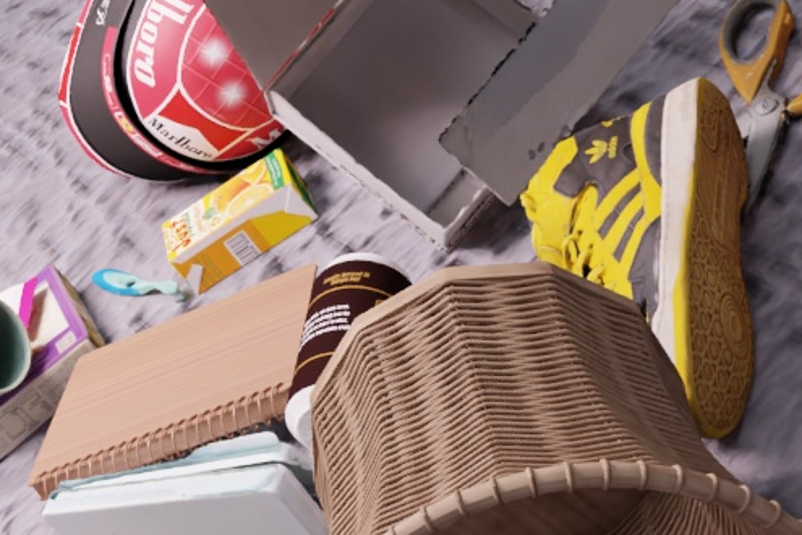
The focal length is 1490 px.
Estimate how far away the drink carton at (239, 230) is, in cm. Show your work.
Edge pixels: (170, 264), (301, 180)
Physical span across the line of sight ~ 12.4 cm
Span in the image = sqrt((301 - 170)**2 + (264 - 180)**2) = 156 px
Distance from the camera = focal length * physical span / span in the image = 1490 * 12.4 / 156 = 118.4 cm
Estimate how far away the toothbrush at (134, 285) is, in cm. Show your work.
Edge pixels: (91, 278), (190, 293)
Physical span across the line of sight ~ 8.3 cm
Span in the image = sqrt((190 - 91)**2 + (293 - 278)**2) = 100 px
Distance from the camera = focal length * physical span / span in the image = 1490 * 8.3 / 100 = 123.7 cm
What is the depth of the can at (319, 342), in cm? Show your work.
Edge pixels: (391, 262), (288, 432)
Physical span across the line of sight ~ 12.6 cm
Span in the image = sqrt((391 - 288)**2 + (432 - 262)**2) = 199 px
Distance from the camera = focal length * physical span / span in the image = 1490 * 12.6 / 199 = 94.3 cm
